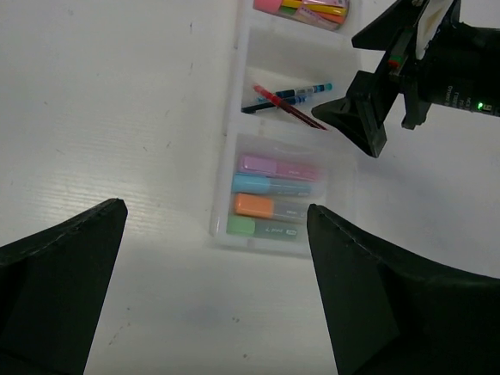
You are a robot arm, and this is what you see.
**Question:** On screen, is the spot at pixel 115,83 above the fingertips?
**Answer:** Yes.

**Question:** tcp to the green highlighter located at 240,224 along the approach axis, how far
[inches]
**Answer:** The green highlighter located at 240,224 is 4.4 in ahead.

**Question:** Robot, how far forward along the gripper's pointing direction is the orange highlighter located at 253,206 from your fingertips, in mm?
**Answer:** Looks like 131 mm.

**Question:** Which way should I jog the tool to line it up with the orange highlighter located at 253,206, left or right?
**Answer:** It's right for the orange highlighter located at 253,206.

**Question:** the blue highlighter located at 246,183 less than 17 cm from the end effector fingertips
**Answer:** No

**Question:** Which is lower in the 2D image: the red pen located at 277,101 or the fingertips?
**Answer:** In the 2D image, the fingertips appear lower than the red pen located at 277,101.

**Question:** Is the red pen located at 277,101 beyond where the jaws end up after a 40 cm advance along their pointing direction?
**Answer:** No

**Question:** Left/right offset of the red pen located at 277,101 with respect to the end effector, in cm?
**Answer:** My estimate is 6.7 cm right.

